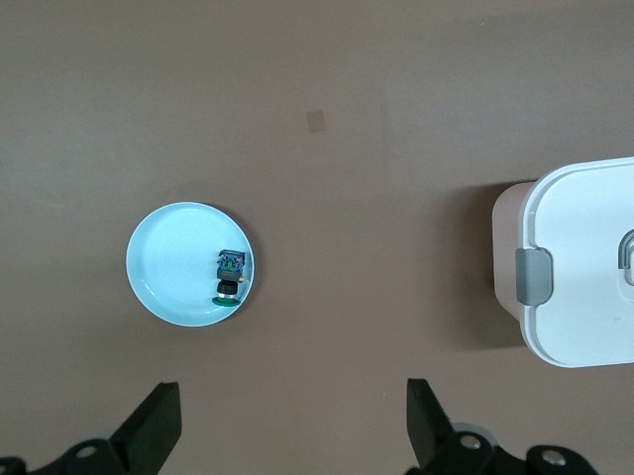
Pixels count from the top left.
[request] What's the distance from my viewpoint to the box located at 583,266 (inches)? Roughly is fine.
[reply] About 17 in.
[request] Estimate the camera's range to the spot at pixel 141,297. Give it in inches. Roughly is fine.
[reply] About 22 in.
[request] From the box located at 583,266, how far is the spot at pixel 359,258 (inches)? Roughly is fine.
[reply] About 11 in.
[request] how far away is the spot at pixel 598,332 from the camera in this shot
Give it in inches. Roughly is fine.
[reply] About 17 in.
